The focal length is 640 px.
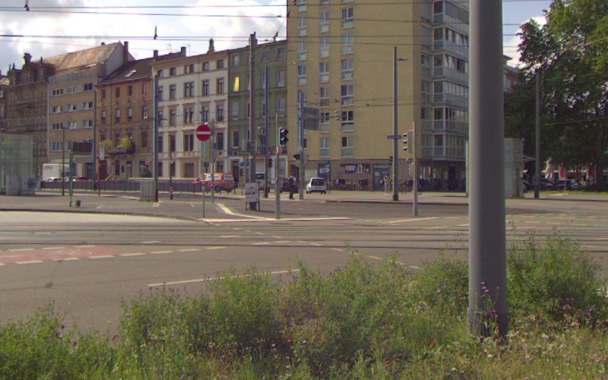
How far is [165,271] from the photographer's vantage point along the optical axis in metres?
9.58

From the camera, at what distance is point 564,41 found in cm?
6602

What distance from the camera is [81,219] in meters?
19.1

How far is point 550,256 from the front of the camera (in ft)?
23.2

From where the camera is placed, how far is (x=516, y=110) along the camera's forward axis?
213ft

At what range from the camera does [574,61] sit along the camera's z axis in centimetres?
6428

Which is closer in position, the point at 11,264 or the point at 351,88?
the point at 11,264

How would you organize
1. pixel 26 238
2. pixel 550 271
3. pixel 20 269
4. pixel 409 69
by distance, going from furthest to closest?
pixel 409 69
pixel 26 238
pixel 20 269
pixel 550 271

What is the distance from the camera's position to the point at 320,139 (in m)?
72.3

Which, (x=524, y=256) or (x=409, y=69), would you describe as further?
(x=409, y=69)

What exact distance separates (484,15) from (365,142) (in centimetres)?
6396

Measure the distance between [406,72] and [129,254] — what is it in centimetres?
5807

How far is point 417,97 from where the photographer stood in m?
67.9

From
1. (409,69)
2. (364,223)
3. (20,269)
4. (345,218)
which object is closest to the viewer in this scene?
(20,269)

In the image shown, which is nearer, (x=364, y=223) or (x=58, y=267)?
(x=58, y=267)

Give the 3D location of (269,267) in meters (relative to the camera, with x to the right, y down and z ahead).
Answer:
(-0.59, 1.21, 10.42)

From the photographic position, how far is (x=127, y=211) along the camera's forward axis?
77.3ft

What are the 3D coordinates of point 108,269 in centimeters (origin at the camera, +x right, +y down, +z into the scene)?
(-308, 120, 972)

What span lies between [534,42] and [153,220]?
58499 millimetres

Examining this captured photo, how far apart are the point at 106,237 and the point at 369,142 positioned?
184 ft

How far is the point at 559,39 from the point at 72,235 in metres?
60.9

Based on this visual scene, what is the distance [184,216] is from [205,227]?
3954mm

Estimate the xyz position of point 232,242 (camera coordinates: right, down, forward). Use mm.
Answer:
(-1592, 1090, 13888)
